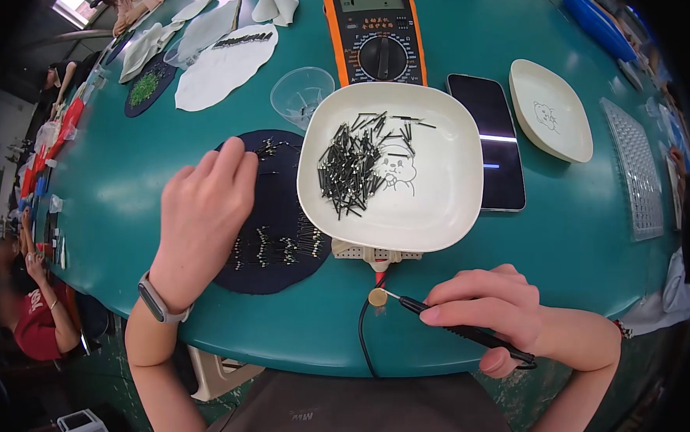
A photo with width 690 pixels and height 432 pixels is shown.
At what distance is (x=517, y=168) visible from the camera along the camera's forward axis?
21.2 cm

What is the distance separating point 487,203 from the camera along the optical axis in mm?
216

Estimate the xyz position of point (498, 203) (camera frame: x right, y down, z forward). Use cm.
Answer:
(16.0, -1.5, 21.3)

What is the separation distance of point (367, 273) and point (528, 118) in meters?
0.251

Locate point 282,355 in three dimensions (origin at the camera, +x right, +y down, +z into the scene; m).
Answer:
(-0.066, 0.149, 0.218)

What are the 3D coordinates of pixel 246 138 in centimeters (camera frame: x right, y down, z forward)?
(-11.7, -9.5, 26.1)

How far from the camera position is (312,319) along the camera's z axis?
0.732ft

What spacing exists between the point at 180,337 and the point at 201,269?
156mm

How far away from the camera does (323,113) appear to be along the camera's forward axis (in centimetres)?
19.9

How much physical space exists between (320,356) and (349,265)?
10.0 centimetres

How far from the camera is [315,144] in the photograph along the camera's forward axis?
0.202m

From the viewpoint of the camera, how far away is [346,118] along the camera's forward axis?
217 millimetres

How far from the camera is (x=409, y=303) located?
0.484 feet

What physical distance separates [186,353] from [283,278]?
48.4cm

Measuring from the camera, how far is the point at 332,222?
0.649 feet

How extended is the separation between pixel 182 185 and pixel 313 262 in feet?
0.463

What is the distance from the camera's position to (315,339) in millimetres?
219
